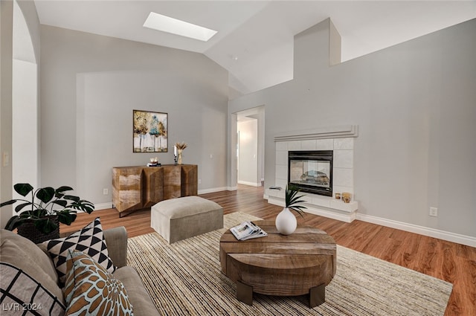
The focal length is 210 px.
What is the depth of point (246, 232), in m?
1.997
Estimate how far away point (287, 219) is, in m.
1.967
